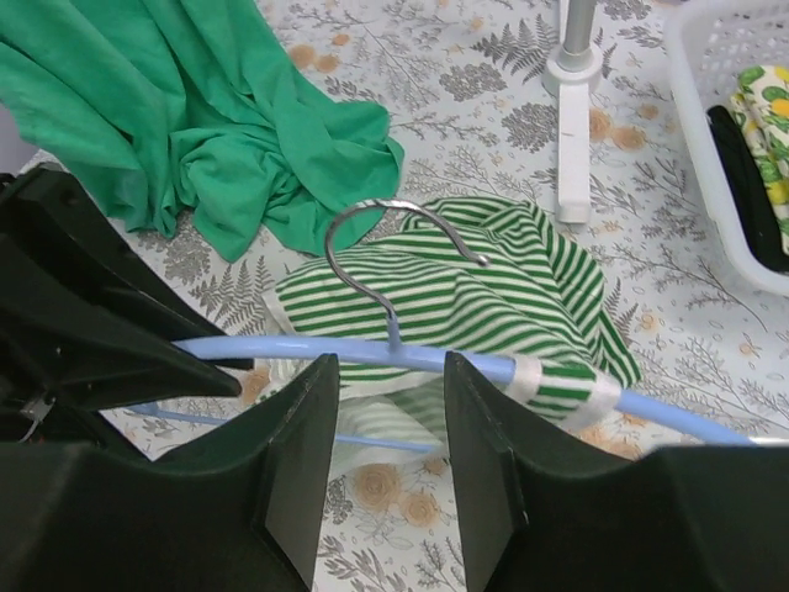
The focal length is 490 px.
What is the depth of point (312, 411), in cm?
10.6
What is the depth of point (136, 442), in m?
0.472
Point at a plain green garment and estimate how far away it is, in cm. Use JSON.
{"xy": [174, 104], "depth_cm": 51.1}
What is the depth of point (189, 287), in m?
0.519
